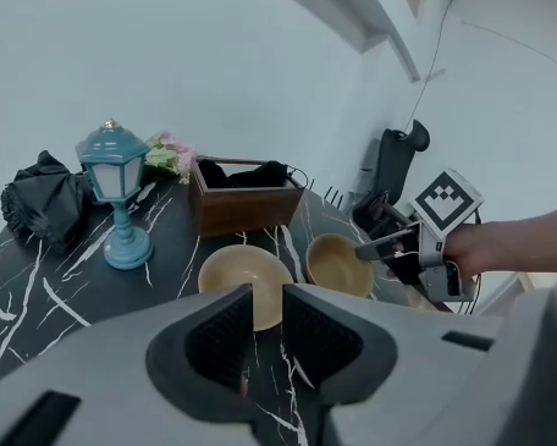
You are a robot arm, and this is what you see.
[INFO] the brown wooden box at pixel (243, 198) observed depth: 11.5 in.
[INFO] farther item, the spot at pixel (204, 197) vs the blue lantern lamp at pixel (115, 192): The spot at pixel (204, 197).
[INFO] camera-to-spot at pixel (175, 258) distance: 10.1 in.
